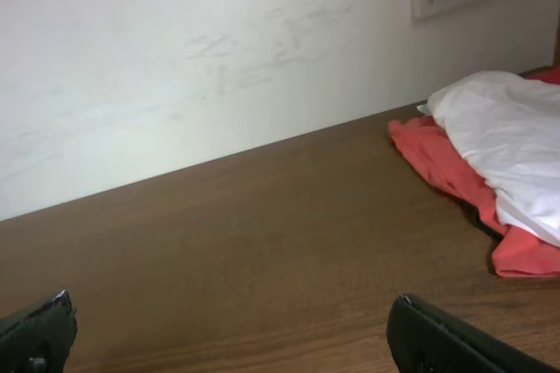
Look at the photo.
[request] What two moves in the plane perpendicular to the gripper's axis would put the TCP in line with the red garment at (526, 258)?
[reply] 236 mm right / 93 mm down
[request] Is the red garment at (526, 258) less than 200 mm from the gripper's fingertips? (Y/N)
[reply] N
